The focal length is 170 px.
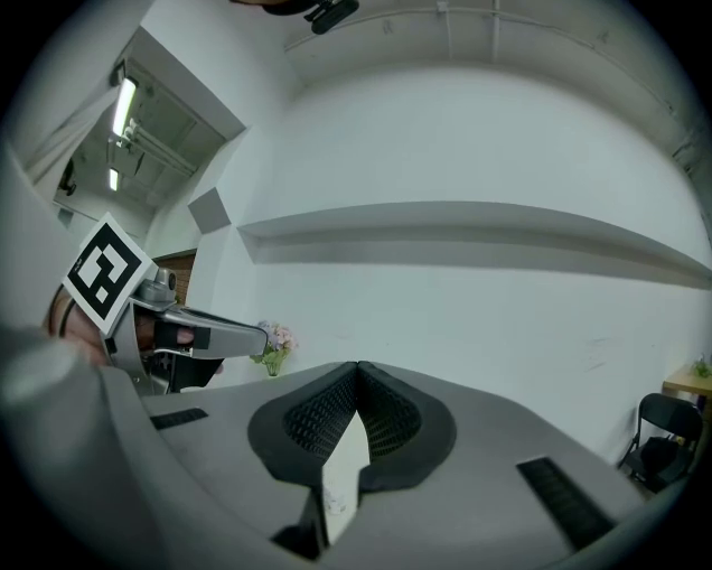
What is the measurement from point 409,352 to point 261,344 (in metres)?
0.50

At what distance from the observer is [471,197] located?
40.3cm

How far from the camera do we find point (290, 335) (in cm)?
51.7

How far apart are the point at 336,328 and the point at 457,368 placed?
1.467 ft

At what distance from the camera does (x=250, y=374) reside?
0.74 m

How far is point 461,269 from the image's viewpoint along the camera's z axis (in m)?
0.53

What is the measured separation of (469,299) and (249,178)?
119.6 centimetres

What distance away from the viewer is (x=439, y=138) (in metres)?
0.47

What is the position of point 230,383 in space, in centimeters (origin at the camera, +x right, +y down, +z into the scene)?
(-67.2, 52.8, 70.7)

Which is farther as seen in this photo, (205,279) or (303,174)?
(205,279)

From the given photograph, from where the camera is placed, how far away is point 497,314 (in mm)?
461

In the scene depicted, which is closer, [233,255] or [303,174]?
[303,174]

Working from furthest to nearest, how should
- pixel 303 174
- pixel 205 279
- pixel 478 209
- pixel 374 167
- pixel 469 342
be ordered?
pixel 205 279 → pixel 303 174 → pixel 374 167 → pixel 469 342 → pixel 478 209

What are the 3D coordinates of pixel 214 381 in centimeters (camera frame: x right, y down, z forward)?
(-70.5, 48.1, 63.0)

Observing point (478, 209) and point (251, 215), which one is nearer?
point (478, 209)

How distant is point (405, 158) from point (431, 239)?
1.000 feet

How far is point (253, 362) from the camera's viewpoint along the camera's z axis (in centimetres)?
75.2

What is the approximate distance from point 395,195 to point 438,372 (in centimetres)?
58.3

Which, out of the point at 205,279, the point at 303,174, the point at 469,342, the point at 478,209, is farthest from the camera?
the point at 205,279

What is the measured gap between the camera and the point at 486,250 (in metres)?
0.51

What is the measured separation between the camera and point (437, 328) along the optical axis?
1.703 feet

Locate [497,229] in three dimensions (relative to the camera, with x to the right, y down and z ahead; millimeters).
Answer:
(521, -206, 499)

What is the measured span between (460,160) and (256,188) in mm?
939
